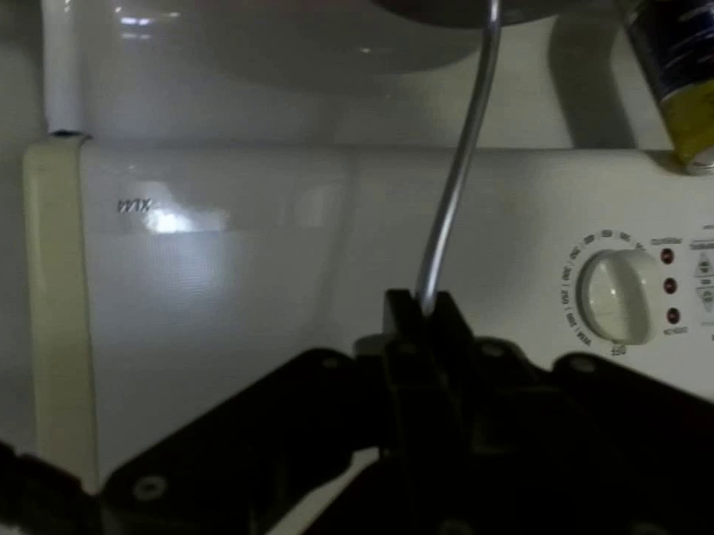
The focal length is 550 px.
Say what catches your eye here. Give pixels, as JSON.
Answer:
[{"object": "spoon", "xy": [461, 160]}]

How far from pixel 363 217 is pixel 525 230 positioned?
0.09m

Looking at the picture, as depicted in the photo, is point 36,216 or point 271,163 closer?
point 36,216

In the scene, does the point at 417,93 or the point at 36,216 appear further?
the point at 417,93

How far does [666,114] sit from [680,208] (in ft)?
0.19

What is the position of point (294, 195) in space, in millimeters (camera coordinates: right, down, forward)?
(-30, -35, 261)

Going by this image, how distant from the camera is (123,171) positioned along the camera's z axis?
0.24 m

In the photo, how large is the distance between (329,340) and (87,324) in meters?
0.11

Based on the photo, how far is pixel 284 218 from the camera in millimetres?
258

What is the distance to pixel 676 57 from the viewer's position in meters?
0.32

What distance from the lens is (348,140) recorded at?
12.77 inches

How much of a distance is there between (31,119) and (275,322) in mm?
177

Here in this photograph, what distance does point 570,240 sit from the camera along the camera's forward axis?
313mm

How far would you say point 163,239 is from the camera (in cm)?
23.9

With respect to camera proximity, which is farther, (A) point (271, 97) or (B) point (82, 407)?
(A) point (271, 97)

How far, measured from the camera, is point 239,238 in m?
0.25

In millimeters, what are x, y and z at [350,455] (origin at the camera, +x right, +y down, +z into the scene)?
(-2, 44, 126)

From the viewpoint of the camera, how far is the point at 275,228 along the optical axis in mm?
256
